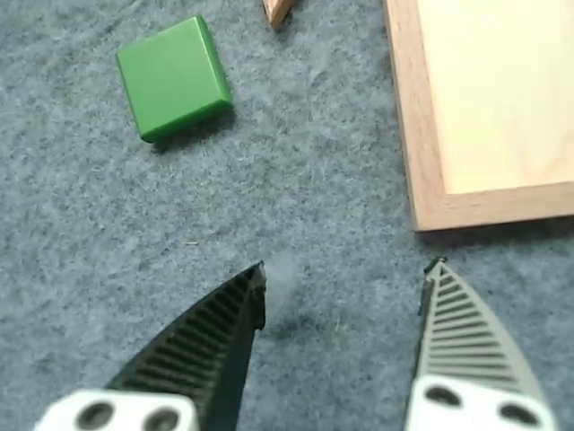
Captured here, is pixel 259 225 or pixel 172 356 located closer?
pixel 172 356

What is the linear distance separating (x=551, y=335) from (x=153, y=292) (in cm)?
13.1

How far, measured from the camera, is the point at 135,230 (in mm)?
151

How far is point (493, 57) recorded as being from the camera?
0.425 feet

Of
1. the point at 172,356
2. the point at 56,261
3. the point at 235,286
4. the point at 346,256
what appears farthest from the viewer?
the point at 56,261

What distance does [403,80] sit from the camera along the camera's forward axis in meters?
0.13

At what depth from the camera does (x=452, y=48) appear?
0.13 meters

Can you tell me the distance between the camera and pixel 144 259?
149mm

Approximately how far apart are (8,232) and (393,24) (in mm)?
164

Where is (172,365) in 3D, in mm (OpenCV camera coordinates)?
(-24, 32, 87)

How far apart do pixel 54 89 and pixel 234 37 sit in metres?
0.08

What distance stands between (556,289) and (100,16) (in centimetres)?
19.1

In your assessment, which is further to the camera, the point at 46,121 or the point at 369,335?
the point at 46,121

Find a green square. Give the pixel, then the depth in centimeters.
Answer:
[173,78], 14.3 centimeters

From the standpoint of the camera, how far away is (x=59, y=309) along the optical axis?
0.508 feet

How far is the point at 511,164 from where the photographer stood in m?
0.13

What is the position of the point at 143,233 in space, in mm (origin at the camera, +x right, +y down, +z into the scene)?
(-53, 7, 150)

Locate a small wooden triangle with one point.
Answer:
[275,10]

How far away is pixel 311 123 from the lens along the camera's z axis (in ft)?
0.47
